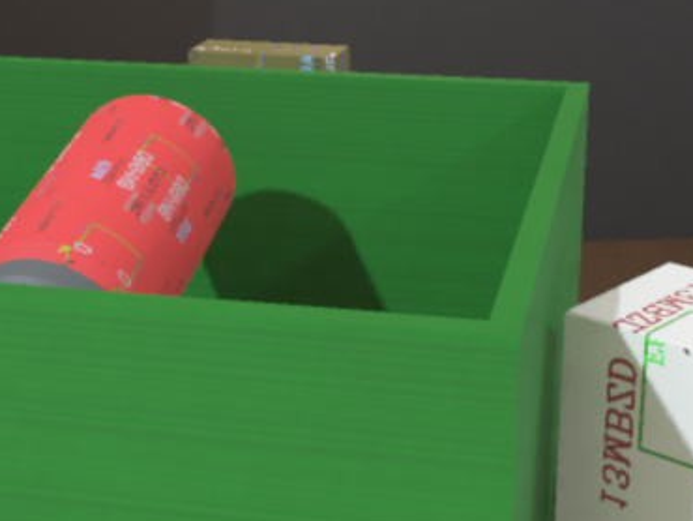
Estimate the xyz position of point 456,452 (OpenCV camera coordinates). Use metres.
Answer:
(0.029, 0.051, 0.411)

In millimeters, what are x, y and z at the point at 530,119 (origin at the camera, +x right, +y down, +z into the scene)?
(81, -62, 675)

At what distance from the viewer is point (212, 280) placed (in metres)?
0.732

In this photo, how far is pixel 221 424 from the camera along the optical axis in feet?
1.386

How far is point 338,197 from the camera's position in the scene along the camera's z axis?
70.5cm

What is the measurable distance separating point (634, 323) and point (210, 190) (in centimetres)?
19.4

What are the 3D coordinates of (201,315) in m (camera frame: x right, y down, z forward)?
(-0.039, 0.015, 0.413)

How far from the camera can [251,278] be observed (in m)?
0.727

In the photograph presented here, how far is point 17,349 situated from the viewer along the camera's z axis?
42.8 centimetres

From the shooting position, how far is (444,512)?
417mm

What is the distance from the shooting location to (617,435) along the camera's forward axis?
0.493 metres

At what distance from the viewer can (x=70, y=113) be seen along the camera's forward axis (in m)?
0.719

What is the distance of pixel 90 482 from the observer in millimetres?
437
